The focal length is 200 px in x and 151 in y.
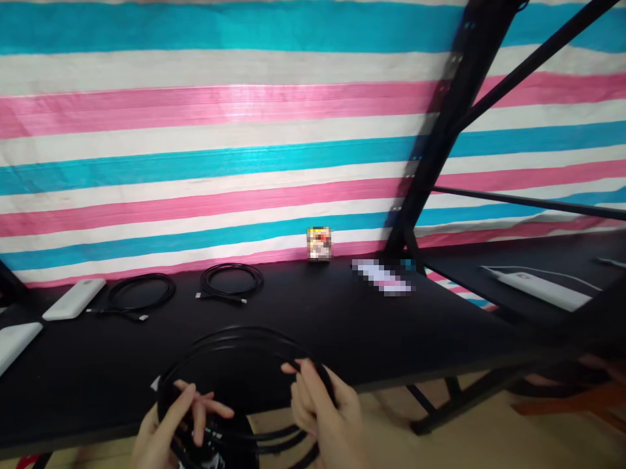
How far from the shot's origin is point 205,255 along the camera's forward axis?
546 millimetres

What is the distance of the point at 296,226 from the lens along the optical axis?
639 mm

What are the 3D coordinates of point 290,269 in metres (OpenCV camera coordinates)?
(-0.069, 0.141, 0.640)

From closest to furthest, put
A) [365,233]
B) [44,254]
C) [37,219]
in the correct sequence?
[37,219], [44,254], [365,233]

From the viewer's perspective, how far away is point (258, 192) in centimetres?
50.7

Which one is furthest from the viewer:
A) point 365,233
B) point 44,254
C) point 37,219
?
point 365,233

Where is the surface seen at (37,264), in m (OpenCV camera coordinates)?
(-0.707, 0.109, 0.338)

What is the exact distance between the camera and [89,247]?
37.4 cm

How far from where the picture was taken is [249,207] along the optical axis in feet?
1.73

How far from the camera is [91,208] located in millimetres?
339

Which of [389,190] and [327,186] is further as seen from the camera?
[389,190]

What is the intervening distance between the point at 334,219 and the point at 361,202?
9.5 cm

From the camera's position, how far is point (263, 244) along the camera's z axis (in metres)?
0.61

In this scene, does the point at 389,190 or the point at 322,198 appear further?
the point at 389,190

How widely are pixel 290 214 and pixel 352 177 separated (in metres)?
0.20

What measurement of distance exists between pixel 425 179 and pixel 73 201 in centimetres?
88.3

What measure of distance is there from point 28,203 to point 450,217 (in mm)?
1130

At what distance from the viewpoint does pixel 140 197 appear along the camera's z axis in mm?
371

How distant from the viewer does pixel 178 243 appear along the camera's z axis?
0.49 meters

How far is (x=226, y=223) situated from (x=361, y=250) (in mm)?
448

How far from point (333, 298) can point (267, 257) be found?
0.757 feet

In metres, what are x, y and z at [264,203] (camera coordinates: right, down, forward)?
(-0.128, -0.112, 0.539)

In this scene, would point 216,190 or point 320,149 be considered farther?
point 320,149
